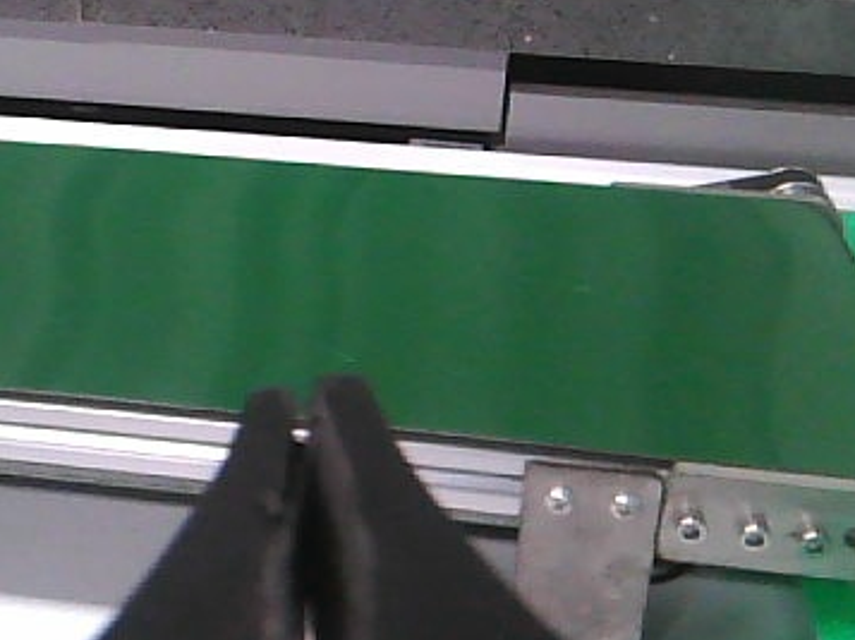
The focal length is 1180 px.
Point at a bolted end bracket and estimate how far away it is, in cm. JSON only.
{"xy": [587, 516], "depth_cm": 29.8}
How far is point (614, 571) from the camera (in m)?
0.304
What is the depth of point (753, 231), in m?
0.403
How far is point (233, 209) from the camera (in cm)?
40.8
